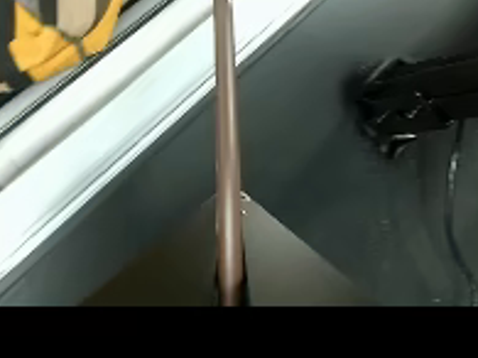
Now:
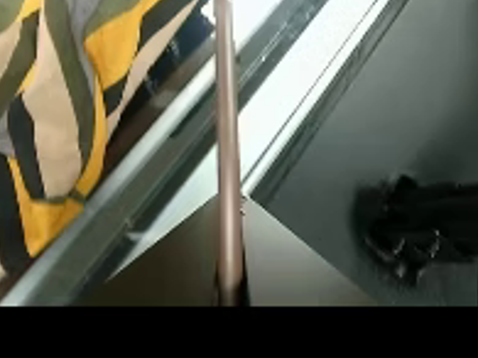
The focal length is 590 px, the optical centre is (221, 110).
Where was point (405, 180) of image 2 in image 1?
[398, 64]
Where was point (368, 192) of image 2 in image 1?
[360, 70]
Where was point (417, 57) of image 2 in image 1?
out of view
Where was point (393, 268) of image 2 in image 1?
[375, 143]
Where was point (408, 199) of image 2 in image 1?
[396, 75]
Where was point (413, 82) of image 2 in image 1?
out of view
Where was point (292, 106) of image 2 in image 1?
out of view
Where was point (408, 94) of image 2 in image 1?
out of view
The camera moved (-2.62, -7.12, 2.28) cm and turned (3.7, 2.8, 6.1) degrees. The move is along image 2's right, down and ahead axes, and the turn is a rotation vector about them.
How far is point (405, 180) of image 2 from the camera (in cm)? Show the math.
In image 1: (398, 64)
Lens distortion: small
With the camera's turn undone = (398, 64) rotated by (-3.7, -2.8, -6.1) degrees = (363, 86)
Parallax in y = 86 − 180 = -94 px
Pixels from centre = 86 − 110 = -24 px
Depth = (focal length × move down − pixels from centre × move ahead) ÷ parallax = (590 × (-7.12) − (-24) × 2.28) ÷ (-94) = (-4200.8 − (-54.72)) ÷ (-94) = -4146.08 ÷ (-94) = 44.1 cm
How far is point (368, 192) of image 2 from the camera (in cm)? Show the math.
In image 1: (360, 70)
Lens distortion: small
With the camera's turn undone = (360, 70) rotated by (-3.7, -2.8, -6.1) degrees = (327, 95)
Parallax in y = 95 − 192 = -97 px
Pixels from centre = 95 − 110 = -15 px
Depth = (focal length × move down − pixels from centre × move ahead) ÷ parallax = (590 × (-7.12) − (-15) × 2.28) ÷ (-97) = (-4200.8 − (-34.2)) ÷ (-97) = -4166.6 ÷ (-97) = 43.0 cm
